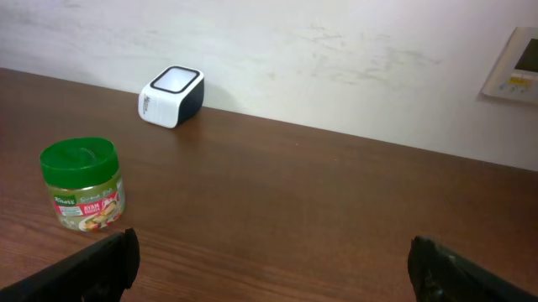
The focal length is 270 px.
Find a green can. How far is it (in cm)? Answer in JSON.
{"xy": [79, 159], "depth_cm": 26.7}
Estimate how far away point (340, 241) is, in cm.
33.7
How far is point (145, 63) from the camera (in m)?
0.624
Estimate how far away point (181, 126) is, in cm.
54.4
